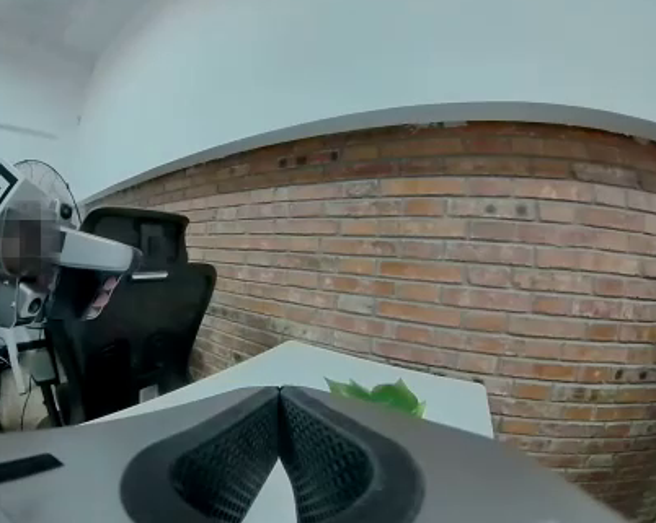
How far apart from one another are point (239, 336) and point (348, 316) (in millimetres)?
476

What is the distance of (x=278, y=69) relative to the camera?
0.71 metres

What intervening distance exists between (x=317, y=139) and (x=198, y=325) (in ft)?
2.52

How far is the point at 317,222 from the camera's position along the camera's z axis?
0.82 meters

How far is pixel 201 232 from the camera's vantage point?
3.384 ft

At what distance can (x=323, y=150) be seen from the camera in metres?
0.81

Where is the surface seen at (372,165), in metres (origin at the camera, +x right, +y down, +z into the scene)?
(0.144, -0.296, 0.750)

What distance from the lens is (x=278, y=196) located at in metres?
0.88

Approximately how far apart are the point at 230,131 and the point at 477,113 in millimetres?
774

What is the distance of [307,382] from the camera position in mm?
578

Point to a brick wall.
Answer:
(537, 235)

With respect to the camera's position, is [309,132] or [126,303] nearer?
[126,303]

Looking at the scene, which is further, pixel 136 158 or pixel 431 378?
pixel 136 158

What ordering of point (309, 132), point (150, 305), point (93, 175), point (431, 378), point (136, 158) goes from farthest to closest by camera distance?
point (93, 175) → point (136, 158) → point (309, 132) → point (431, 378) → point (150, 305)

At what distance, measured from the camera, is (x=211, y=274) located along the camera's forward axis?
0.76m

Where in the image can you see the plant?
[374, 395]

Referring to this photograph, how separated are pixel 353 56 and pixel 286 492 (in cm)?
99.3

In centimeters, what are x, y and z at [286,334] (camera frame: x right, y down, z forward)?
(-14.5, 26.6, 85.9)

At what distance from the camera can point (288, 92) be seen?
699 millimetres
